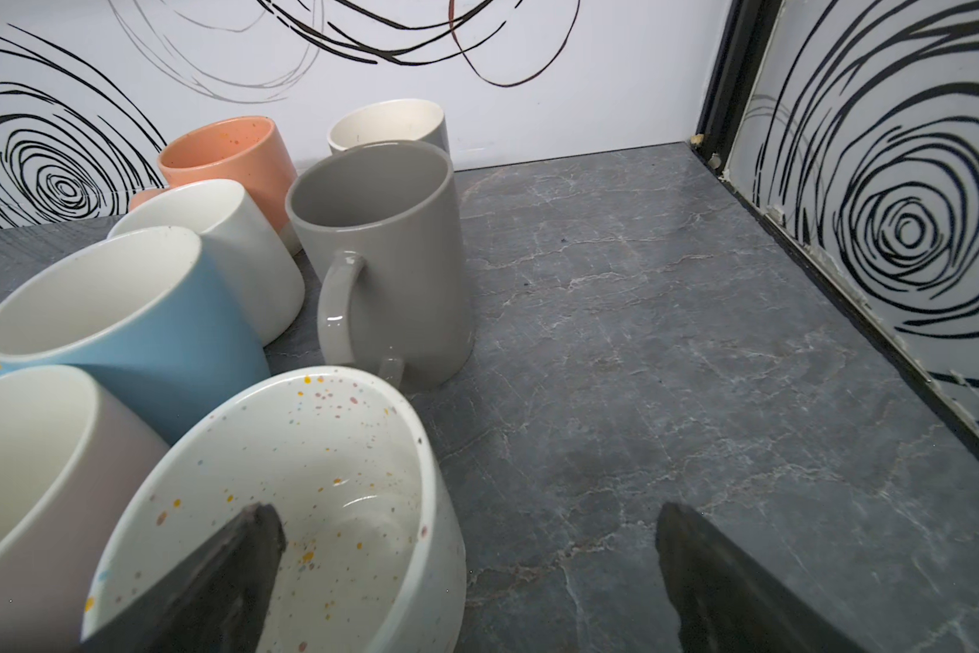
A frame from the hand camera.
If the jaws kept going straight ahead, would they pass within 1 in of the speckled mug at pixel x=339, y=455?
no
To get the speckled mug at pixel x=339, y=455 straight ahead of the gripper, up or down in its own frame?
down
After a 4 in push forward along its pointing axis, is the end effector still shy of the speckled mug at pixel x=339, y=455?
no
